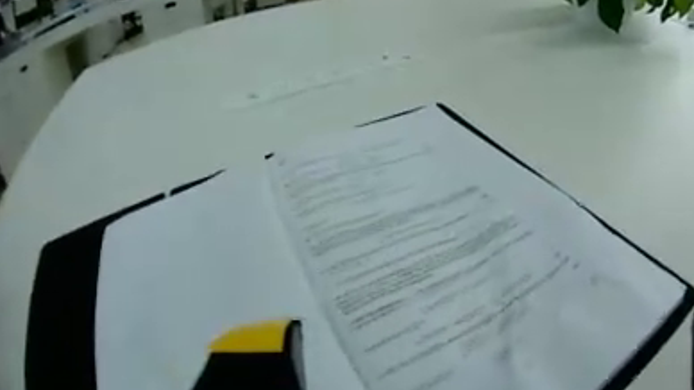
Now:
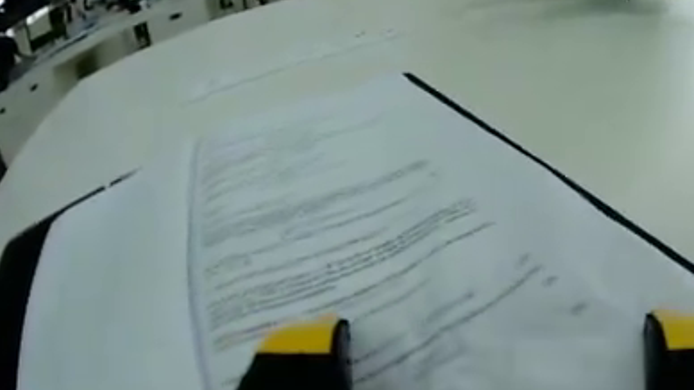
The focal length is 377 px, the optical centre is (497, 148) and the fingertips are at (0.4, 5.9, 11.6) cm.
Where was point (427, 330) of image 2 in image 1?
[502, 300]
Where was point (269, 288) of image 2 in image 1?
[382, 281]
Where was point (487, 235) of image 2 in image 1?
[533, 240]
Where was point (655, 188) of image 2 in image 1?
[640, 202]
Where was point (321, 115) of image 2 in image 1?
[378, 142]
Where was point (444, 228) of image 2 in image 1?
[502, 235]
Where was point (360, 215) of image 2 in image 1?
[437, 226]
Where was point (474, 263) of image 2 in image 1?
[529, 259]
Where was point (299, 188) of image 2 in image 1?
[385, 205]
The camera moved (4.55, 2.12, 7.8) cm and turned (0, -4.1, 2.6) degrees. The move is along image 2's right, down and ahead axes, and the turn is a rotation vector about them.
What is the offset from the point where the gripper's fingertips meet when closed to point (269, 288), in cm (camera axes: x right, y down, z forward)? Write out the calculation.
In image 1: (382, 281)
Lens distortion: too large to triangulate
Depth: about 12.6 cm
Right of the camera: about -9.4 cm
Down from the camera: about 5.8 cm
Offset = (right, down, depth) - fingertips = (-9.4, 5.8, 12.6) - (0.4, 5.9, 11.6) = (-9.8, -0.1, 1.0) cm
Would the fingertips close on that exact spot? no
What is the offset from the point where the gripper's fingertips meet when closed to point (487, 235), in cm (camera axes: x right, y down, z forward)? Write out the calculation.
In image 1: (533, 240)
Lens distortion: small
Corrected for the turn = (533, 240) rotated by (0, 4.1, -2.6) degrees = (565, 239)
Parallax in x = 565 - 487 = 78 px
Pixels from centre = 565 - 497 = 68 px
Depth = (focal length * move right - pixels from centre * move ahead) / parallax = (377 * 4.55 - 68 * 7.8) / 78 = (1715.35 - 530.4) / 78 = 1184.95 / 78 = 15.2 cm
Right of the camera = (x - centre x) * depth / focal length = (487 - 497) * 15.2 / 377 = -0.4 cm
Down from the camera = (y - centre y) * depth / focal length = (235 - 148) * 15.2 / 377 = 3.5 cm
Offset = (right, down, depth) - fingertips = (-0.4, 3.5, 15.2) - (0.4, 5.9, 11.6) = (-0.8, -2.4, 3.6) cm
Would the fingertips close on that exact spot? no
